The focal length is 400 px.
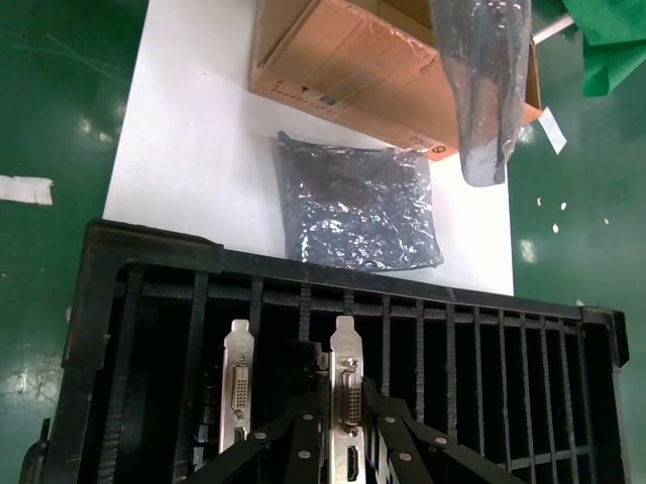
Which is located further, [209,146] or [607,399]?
[607,399]

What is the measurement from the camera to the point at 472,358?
38.7 centimetres

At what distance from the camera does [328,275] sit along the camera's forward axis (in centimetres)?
29.7

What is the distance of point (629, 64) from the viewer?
5.308 ft

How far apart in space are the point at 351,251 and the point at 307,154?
0.124 m

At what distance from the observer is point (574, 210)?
2.293 m

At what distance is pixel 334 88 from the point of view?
1.432ft

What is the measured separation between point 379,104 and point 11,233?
811 millimetres

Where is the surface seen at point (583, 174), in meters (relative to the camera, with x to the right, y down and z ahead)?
(1.609, -0.434, 2.435)

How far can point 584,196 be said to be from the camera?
2.393 metres

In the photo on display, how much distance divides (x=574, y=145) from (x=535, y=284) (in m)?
1.079

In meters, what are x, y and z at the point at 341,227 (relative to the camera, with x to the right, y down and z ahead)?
(0.019, -0.020, 0.462)

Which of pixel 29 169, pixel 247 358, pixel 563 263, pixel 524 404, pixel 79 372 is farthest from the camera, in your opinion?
pixel 563 263

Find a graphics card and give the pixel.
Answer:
[345,399]

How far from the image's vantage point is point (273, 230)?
436 mm

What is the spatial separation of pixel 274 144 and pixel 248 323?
0.250 meters

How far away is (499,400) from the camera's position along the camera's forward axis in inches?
15.58

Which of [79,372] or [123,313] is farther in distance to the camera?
[123,313]
